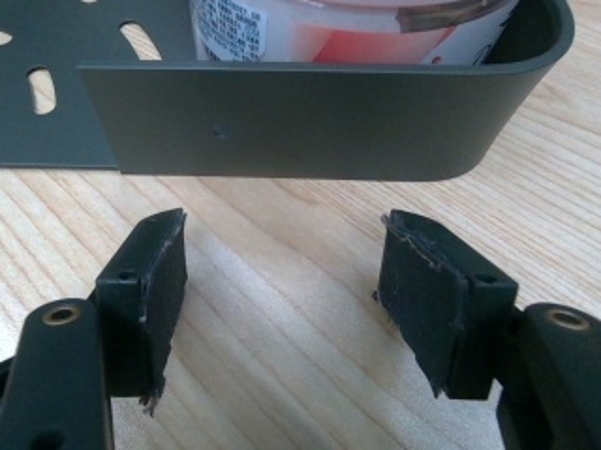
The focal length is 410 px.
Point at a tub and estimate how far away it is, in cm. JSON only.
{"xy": [335, 29], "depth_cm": 8.8}
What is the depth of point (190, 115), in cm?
10.5
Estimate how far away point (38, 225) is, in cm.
11.9
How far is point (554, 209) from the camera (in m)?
0.121
